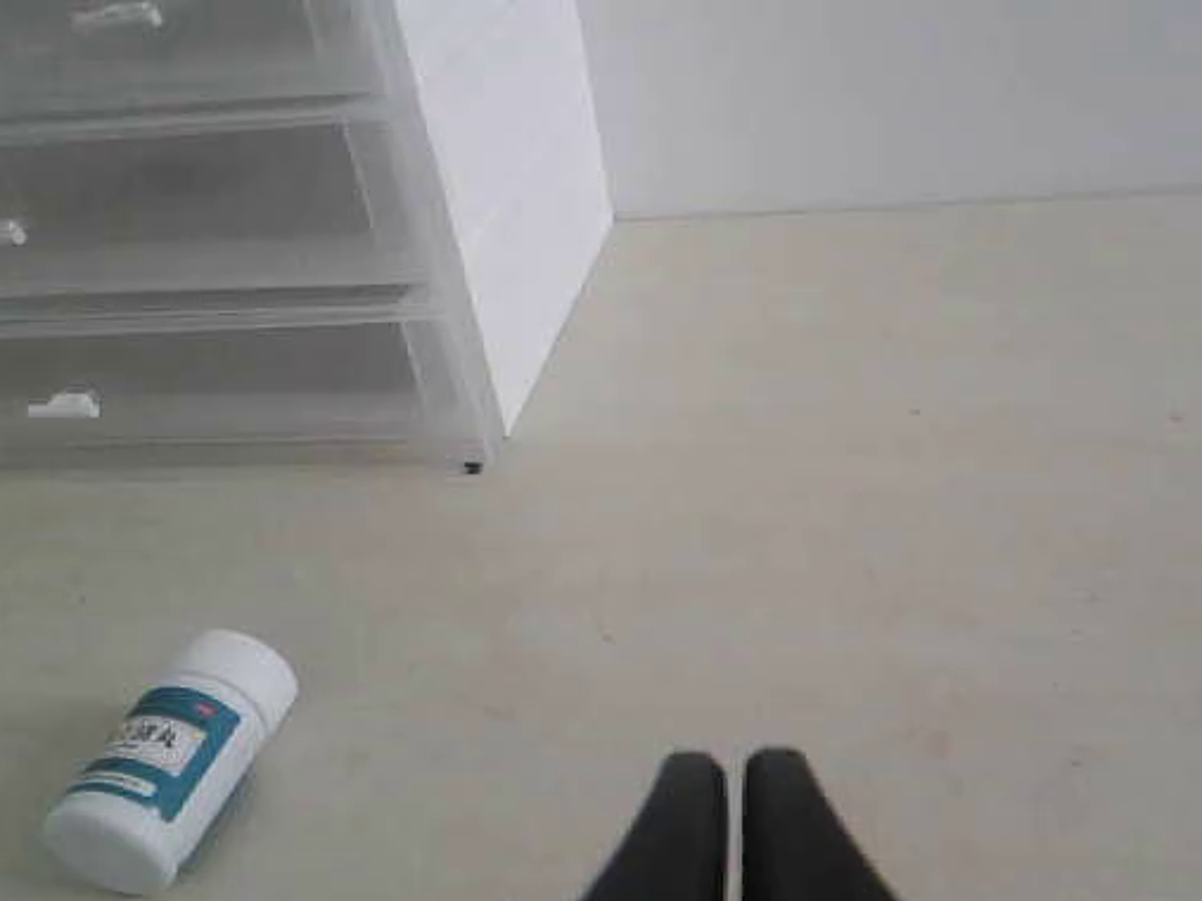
**What gripper opening do I need for the bottle at (171,759)?**
Roughly 3.7 cm.

